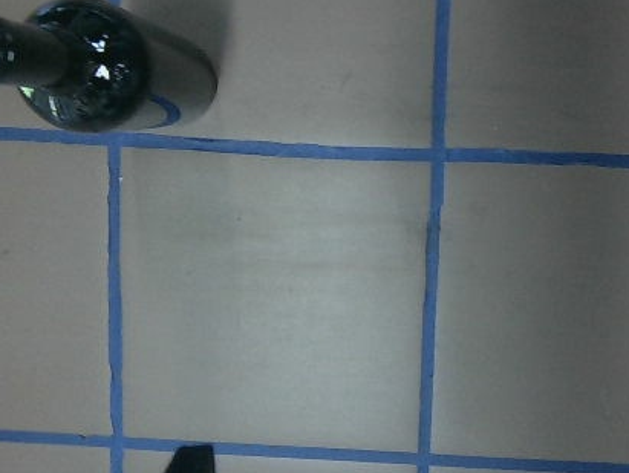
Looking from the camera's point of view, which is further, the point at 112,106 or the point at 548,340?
the point at 548,340

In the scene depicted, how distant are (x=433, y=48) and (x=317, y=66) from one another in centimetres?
8.6

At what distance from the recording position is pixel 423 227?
0.525 m

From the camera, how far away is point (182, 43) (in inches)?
18.56

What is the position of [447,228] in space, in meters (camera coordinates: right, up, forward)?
(0.099, 0.006, 0.523)

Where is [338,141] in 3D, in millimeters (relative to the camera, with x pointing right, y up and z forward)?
(18, 70, 521)

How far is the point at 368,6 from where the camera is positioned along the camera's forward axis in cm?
50.2

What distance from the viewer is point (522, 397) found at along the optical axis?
539mm

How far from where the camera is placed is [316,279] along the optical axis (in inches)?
21.27

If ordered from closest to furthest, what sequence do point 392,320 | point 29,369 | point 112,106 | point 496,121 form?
point 112,106, point 496,121, point 392,320, point 29,369

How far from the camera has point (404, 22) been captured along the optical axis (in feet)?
1.644

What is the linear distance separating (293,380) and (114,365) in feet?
0.457

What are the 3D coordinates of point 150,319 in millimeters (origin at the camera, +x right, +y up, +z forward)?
(-125, -63, 559)

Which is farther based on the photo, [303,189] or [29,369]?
[29,369]

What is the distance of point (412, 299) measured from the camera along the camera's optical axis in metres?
0.535

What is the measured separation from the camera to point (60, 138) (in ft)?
1.781

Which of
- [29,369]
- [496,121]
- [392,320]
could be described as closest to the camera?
[496,121]

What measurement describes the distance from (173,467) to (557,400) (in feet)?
1.505

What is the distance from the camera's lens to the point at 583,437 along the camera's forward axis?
54.0 cm

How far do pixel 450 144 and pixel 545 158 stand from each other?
7.1 cm

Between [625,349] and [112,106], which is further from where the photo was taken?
[625,349]

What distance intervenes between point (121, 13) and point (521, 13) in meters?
0.277

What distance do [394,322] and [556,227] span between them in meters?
0.141
